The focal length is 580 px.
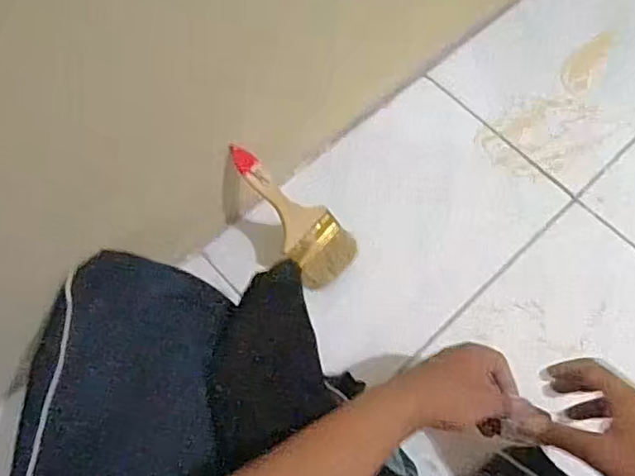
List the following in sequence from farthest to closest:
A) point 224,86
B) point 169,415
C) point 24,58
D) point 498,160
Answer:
point 224,86 → point 498,160 → point 24,58 → point 169,415

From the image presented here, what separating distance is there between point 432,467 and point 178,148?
0.51 meters

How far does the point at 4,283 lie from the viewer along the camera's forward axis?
0.57m

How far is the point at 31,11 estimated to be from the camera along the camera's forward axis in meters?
0.59

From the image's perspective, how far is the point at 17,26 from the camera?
0.57m

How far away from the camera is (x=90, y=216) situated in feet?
2.24

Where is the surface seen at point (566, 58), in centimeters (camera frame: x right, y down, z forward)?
(35.7, -25.8, 83.5)

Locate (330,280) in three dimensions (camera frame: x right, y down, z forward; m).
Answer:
(0.014, 0.047, 0.636)

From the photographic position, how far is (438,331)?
63.8 cm

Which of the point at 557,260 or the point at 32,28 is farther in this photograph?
the point at 557,260

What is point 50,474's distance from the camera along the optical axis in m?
0.42

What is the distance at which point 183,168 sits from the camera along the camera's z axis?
797 millimetres

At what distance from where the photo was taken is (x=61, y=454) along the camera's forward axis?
1.392 ft

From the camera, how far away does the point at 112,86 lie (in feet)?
2.29

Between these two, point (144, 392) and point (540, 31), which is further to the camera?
point (540, 31)

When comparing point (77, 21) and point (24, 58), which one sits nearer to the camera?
point (24, 58)

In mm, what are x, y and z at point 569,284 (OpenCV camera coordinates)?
(292, 54, 677)

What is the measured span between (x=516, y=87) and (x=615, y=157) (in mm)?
161

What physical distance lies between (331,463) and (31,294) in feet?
1.25

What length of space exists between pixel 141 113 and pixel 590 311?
1.953ft

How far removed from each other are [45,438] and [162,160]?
1.410 ft

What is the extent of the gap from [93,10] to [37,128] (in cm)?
16.8

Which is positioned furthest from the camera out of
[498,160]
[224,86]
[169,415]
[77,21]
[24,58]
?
[224,86]
